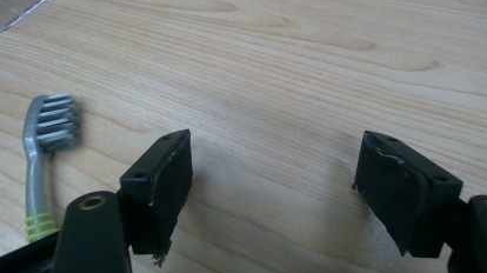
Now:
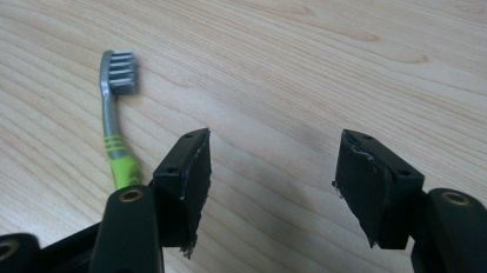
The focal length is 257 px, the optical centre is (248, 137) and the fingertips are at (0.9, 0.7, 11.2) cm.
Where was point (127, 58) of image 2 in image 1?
[64, 103]
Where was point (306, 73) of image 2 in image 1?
[294, 97]
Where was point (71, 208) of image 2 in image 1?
out of view
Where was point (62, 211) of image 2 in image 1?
out of view
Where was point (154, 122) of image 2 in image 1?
[102, 184]
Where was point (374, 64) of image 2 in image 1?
[375, 76]
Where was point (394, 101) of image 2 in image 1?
[408, 121]
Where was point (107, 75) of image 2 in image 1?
[35, 130]
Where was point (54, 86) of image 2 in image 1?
out of view
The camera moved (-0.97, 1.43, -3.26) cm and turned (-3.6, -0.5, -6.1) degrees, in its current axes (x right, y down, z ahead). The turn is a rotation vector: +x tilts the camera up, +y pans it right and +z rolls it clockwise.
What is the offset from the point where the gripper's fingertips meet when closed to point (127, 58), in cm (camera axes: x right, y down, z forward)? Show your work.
Match in image 1: (64, 103)
Lens distortion: small
Without the rotation = (64, 103) rotated by (3.6, 0.5, 6.1) degrees = (71, 67)
Disparity in x = 71 − 127 = -56 px
Pixels from centre = 71 − 248 = -177 px
Depth = (focal length × move right − pixels from centre × move ahead) ÷ disparity = (257 × (-0.97) − (-177) × (-3.26)) ÷ (-56) = (-249.29 − 577.02) ÷ (-56) = -826.31 ÷ (-56) = 14.8 cm
Right of the camera = (x − centre x) × depth ÷ focal length = (127 − 248) × 14.8 ÷ 257 = -7.0 cm
Down from the camera = (y − centre y) × depth ÷ focal length = (58 − 137) × 14.8 ÷ 257 = -4.5 cm
Offset = (right, down, depth) − fingertips = (-7.0, -4.5, 14.8) − (0.9, 0.7, 11.2) = (-7.9, -5.2, 3.6) cm
Between the fingers? no
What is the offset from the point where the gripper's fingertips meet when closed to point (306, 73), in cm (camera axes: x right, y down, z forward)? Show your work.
Match in image 1: (294, 97)
Lens distortion: small
Without the rotation = (294, 97) rotated by (3.6, 0.5, 6.1) degrees = (302, 86)
Disparity in y = 86 − 73 = 13 px
Pixels from centre = 86 − 137 = -51 px
Depth = (focal length × move down − pixels from centre × move ahead) ÷ disparity = (257 × 1.43 − (-51) × (-3.26)) ÷ 13 = (367.51 − 166.26) ÷ 13 = 201.25 ÷ 13 = 15.5 cm
Right of the camera = (x − centre x) × depth ÷ focal length = (306 − 248) × 15.5 ÷ 257 = 3.5 cm
Down from the camera = (y − centre y) × depth ÷ focal length = (73 − 137) × 15.5 ÷ 257 = -3.9 cm
Offset = (right, down, depth) − fingertips = (3.5, -3.9, 15.5) − (0.9, 0.7, 11.2) = (2.6, -4.6, 4.3) cm
Between the fingers? no
